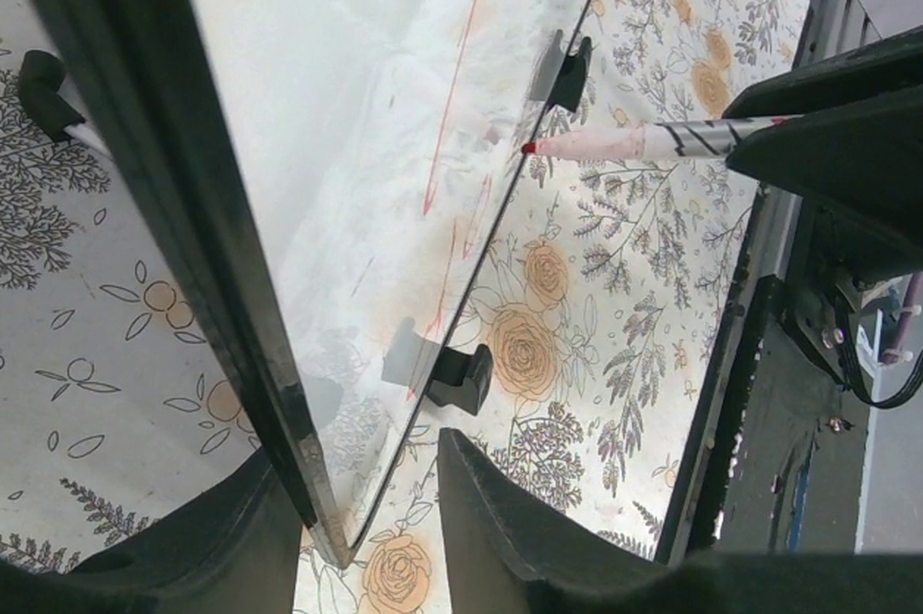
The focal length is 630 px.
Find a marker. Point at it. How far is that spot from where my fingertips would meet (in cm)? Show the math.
Where the fingertips would meet: at (374, 439), depth: about 14.9 cm
Marker: at (667, 140), depth: about 17.1 cm
Ahead = object depth - fingertip depth = 17.1 - 14.9 = 2.2 cm
Right of the fingertips: about 7.9 cm
Down from the fingertips: about -7.8 cm
Total distance = sqrt(ahead^2 + right^2 + down^2) = sqrt(2.2^2 + 7.9^2 + (-7.8)^2) = 11.3 cm
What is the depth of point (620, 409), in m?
0.288
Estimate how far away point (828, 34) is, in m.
0.515
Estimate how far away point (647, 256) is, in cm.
32.3
